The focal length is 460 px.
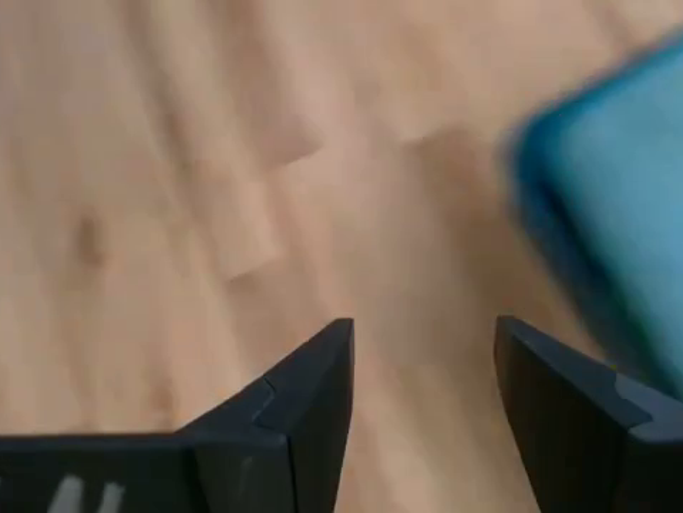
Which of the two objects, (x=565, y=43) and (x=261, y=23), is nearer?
(x=565, y=43)

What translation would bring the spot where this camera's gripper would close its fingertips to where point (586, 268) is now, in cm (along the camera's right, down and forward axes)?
(7.7, -1.4, 6.7)

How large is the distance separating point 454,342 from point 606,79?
143 mm

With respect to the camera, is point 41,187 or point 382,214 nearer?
point 382,214

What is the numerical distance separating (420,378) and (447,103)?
158 millimetres

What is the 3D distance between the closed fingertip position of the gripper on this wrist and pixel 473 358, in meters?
0.15

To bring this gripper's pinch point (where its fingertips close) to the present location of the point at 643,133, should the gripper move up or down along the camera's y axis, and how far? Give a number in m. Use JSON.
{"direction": "up", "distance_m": 0.066}

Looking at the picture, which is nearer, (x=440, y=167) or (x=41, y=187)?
(x=440, y=167)

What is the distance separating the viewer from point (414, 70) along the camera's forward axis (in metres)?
0.27

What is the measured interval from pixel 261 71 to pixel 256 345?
167 mm

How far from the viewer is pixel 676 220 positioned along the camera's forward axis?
15.7 cm

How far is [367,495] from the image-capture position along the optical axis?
240mm

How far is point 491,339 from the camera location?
240 millimetres

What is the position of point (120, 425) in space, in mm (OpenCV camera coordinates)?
(-125, 96, 271)

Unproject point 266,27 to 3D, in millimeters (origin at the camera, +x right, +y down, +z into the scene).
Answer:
(-47, -145, 296)

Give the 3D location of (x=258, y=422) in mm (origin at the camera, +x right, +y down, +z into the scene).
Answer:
(-11, 21, 61)

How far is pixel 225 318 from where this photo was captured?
27.0cm

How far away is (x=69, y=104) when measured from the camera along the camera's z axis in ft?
1.03

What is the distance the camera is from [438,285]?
25.0cm

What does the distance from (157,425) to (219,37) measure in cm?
23.8

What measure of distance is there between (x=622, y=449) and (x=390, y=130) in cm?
23.6

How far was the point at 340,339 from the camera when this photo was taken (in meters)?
0.09

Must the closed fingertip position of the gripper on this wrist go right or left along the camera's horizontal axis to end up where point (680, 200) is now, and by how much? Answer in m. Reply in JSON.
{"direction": "right", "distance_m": 0.104}

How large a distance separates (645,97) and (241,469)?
19.3 cm

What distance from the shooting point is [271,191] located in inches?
10.93
